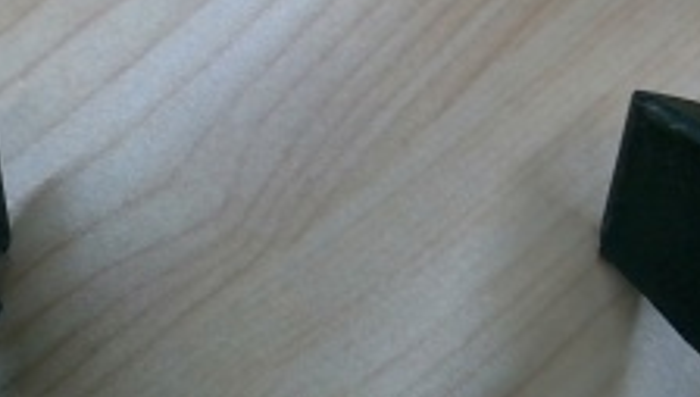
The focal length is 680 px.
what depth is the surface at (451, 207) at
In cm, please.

Approximately 10.3 centimetres.

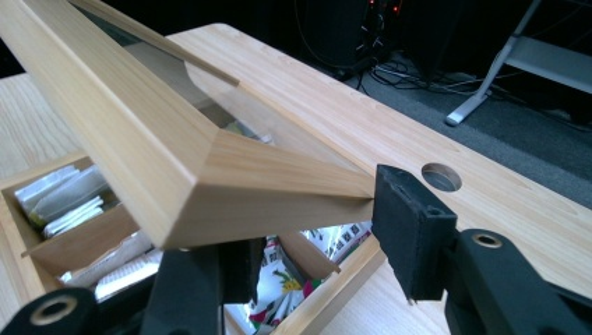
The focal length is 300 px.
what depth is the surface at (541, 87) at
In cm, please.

Approximately 175.0 centimetres.

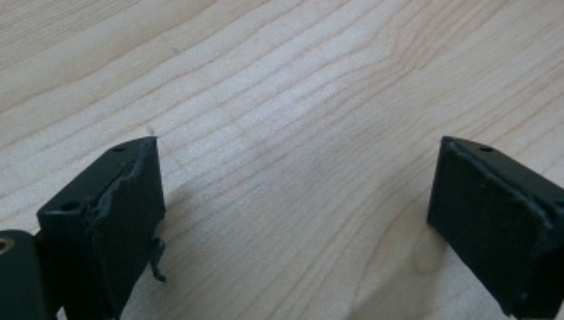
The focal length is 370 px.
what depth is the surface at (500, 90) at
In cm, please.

Approximately 12.3 centimetres.

